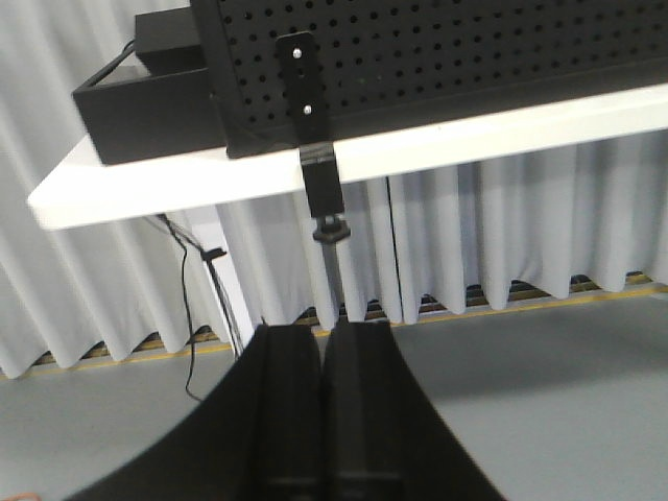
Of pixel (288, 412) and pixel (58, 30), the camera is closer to pixel (288, 412).
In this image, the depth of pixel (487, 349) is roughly 135.1 cm.
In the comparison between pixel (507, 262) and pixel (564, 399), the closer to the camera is pixel (564, 399).
